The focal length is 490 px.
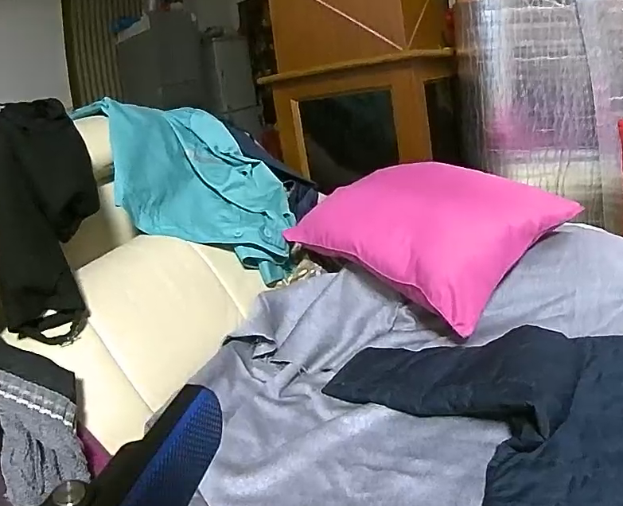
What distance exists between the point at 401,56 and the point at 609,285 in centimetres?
65.4

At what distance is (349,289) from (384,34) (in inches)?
23.58

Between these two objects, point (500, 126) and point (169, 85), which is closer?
point (500, 126)

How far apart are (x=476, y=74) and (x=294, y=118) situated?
481 mm

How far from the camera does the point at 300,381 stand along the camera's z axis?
0.716 m

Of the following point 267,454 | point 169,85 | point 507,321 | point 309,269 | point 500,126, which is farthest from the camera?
point 169,85

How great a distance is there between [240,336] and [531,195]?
1.849 feet

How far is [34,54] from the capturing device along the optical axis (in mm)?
3396

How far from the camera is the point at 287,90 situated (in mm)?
1222

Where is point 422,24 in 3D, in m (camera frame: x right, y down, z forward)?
(0.248, -0.561, 1.085)

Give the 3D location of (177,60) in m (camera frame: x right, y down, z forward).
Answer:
(-1.266, -1.678, 4.063)

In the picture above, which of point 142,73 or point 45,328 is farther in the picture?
point 142,73

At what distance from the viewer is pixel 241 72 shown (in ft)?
15.202

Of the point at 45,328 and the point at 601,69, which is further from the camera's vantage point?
the point at 601,69

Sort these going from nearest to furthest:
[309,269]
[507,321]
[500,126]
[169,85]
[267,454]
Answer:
[267,454] < [507,321] < [309,269] < [500,126] < [169,85]

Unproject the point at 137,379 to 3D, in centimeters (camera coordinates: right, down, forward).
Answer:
(-26.6, 18.4, 68.2)

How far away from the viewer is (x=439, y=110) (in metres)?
1.160

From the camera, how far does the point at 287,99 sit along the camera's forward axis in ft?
4.055

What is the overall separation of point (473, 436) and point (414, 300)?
27.1 cm

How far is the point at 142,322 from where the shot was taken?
0.736m

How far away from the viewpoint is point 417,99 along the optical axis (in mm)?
1059

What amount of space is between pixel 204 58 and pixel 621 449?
465.9 centimetres

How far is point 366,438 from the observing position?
560 mm
